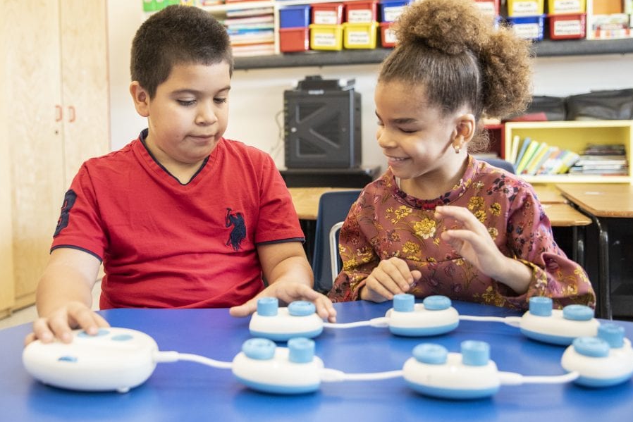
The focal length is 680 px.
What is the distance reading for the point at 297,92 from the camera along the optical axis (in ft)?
13.8

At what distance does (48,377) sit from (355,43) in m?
3.88

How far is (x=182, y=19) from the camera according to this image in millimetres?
1401

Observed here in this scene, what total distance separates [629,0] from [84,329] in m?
4.19

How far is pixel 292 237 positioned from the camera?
56.8 inches

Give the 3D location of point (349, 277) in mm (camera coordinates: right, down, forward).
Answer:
(64, 130, 1333)

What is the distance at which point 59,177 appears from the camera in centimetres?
417

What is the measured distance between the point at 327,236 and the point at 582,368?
148 centimetres

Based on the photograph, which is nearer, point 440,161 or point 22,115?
point 440,161

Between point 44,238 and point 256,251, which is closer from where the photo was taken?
point 256,251

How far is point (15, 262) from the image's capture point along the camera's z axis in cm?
377

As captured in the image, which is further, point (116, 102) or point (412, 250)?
point (116, 102)

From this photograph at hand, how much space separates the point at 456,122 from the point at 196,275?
0.58m

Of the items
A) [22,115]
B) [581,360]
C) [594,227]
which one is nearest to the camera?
[581,360]

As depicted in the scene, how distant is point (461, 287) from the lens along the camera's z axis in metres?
1.24

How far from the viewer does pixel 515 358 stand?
81 centimetres

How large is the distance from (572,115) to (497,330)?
11.3 feet

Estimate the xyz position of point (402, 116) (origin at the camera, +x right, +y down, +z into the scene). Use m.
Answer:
(0.16, -0.18, 1.26)

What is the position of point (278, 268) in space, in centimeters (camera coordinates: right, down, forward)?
(-8, 12, 139)

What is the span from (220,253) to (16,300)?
2.89 meters

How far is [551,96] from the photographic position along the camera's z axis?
4159 mm

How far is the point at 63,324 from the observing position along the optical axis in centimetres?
78

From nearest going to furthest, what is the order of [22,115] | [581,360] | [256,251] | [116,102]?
[581,360] → [256,251] → [22,115] → [116,102]
